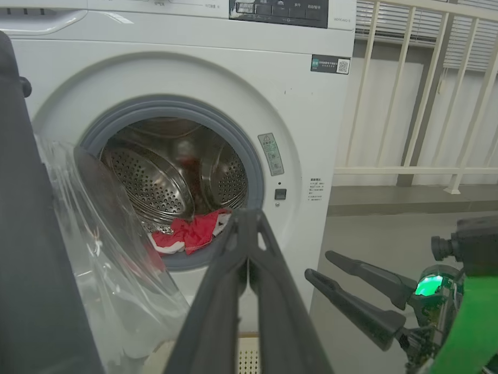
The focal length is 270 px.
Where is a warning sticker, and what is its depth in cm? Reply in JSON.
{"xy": [270, 147], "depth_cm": 48.2}
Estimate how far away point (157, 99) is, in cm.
42.3
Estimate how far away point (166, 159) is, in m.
0.834
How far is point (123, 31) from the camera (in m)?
0.365
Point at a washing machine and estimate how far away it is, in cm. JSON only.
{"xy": [185, 74], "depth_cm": 41.1}
